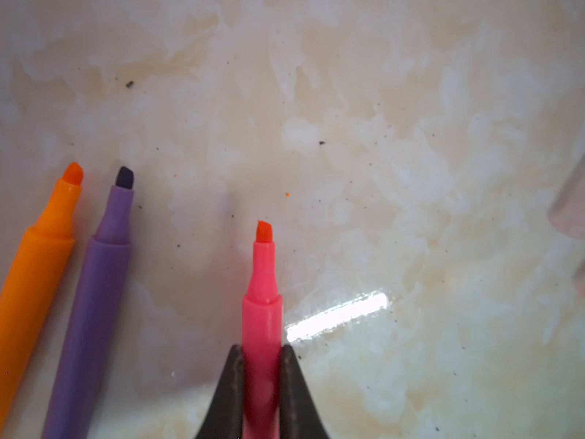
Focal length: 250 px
From the camera's point of view, is the orange highlighter pen located at <28, 289> or the spot at pixel <472, 159> farther away?
A: the orange highlighter pen located at <28, 289> B: the spot at pixel <472, 159>
B
Is the camera closer to the spot at pixel <321, 296> than to the spot at pixel <504, 117>?
A: Yes B: No
A
Please give distance of the pink highlighter pen located at <262, 300> from the spot at pixel <321, 296>.
A: 2 centimeters B: 4 centimeters
B
depth from camera for the pink highlighter pen located at <262, 300>
A: 29 centimeters B: 16 centimeters C: 8 centimeters
C
please estimate depth for the spot at pixel <204, 198>
A: 10 centimeters B: 5 centimeters
A
Need depth of the spot at pixel <64, 72> from the camera.
A: 14 centimeters B: 8 centimeters
B
Depth of the spot at pixel <206, 362> from the viewer?
A: 16 centimeters B: 10 centimeters C: 7 centimeters D: 4 centimeters
B
